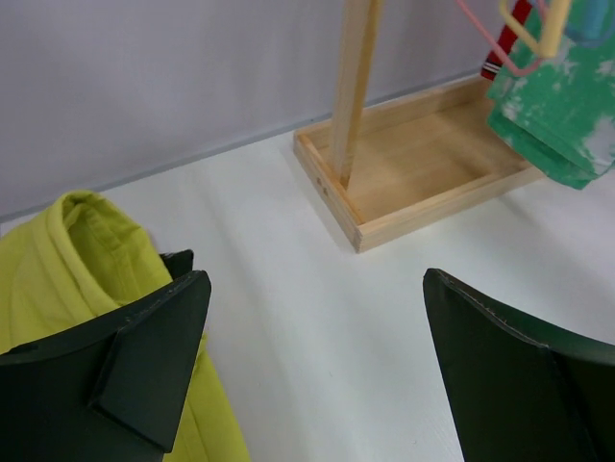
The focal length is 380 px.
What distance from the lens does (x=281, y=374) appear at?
1.480 feet

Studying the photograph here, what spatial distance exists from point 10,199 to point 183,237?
0.281 metres

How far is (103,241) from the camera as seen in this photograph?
12.44 inches

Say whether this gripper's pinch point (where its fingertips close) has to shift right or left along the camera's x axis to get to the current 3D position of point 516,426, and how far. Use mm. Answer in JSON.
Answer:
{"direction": "right", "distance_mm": 43}

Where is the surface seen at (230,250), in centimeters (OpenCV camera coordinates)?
(-12.1, 2.8, 55.3)

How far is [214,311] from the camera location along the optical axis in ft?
1.632

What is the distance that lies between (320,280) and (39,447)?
0.467 meters

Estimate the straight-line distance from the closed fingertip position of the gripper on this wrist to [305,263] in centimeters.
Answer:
39.5

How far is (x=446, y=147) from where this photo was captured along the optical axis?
0.686 m

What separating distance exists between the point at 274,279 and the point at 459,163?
391mm

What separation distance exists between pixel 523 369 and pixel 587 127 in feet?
1.551

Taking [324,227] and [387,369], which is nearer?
[387,369]

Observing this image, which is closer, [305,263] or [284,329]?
[284,329]

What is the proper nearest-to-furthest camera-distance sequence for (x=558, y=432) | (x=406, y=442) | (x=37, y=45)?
(x=558, y=432) < (x=406, y=442) < (x=37, y=45)

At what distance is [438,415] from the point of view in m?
0.428

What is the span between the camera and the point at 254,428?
16.40 inches

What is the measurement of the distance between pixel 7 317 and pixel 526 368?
0.345 metres

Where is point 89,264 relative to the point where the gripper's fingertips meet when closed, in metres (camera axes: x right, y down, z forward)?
(-0.186, 0.008, 0.160)

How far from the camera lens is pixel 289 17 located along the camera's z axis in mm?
578

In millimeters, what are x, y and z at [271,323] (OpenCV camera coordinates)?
(-53, 120, 489)

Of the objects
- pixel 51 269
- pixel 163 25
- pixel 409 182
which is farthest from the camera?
pixel 409 182

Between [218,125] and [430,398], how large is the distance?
21.11 inches

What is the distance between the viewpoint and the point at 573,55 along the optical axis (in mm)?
417

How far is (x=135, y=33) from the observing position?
0.492 meters

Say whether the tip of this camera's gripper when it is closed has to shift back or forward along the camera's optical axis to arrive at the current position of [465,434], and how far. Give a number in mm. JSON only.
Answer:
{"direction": "back", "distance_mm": 41}

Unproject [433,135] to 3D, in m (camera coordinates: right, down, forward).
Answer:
(0.229, -0.181, 0.705)
